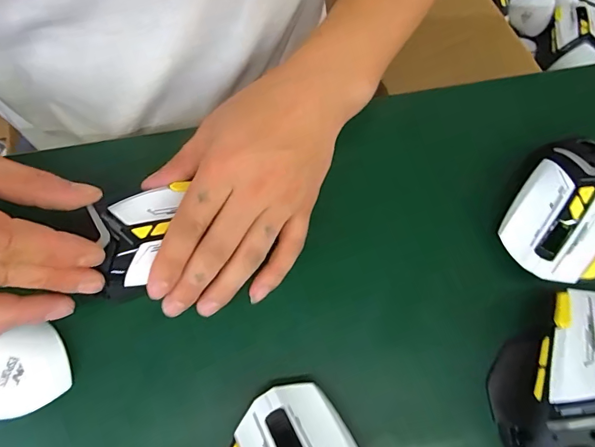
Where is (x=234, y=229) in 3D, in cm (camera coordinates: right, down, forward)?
(-4.0, 0.3, 24.3)

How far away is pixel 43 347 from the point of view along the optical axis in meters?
0.250

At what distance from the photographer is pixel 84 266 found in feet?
0.747

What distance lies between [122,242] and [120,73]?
4.76 inches

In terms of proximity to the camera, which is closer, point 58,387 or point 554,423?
point 554,423

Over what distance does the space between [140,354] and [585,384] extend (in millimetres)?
263

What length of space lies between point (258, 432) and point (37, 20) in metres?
0.274

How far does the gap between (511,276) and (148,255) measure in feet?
0.789

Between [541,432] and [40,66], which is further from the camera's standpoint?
[40,66]

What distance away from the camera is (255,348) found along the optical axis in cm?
26.0

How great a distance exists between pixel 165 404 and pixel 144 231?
108 mm

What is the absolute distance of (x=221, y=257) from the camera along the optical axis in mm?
245

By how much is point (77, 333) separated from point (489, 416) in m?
0.266

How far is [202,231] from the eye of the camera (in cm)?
24.1

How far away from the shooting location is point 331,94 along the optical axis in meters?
0.259

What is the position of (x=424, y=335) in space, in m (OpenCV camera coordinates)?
(0.083, 0.072, 0.259)

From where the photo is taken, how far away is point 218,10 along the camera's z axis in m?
0.239

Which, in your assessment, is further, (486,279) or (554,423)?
(486,279)

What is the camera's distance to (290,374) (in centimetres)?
25.5

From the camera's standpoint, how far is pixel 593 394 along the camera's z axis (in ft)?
0.700

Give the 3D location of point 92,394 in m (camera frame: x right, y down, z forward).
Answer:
(-0.130, 0.107, 0.256)
